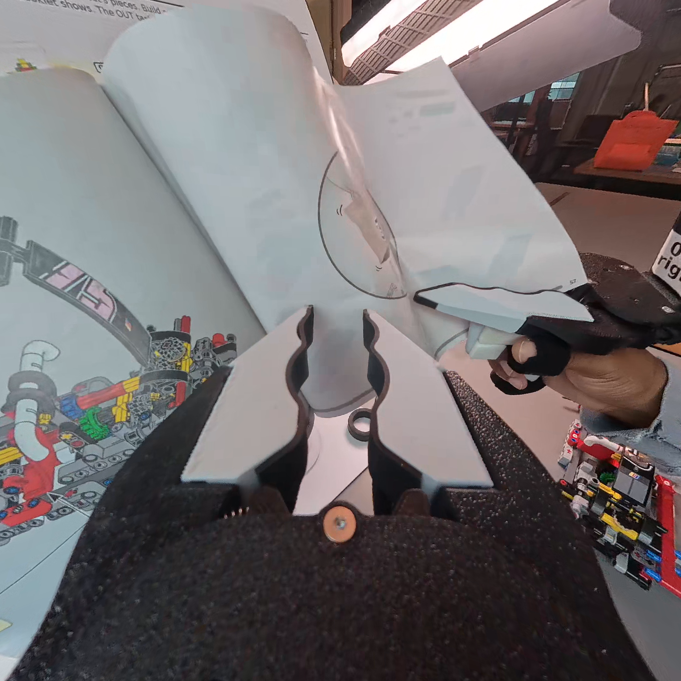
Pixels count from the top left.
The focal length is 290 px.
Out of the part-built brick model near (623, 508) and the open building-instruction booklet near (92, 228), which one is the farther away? part-built brick model
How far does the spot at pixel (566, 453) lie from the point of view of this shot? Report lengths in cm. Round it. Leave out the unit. 34
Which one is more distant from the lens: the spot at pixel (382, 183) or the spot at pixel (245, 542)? spot at pixel (382, 183)
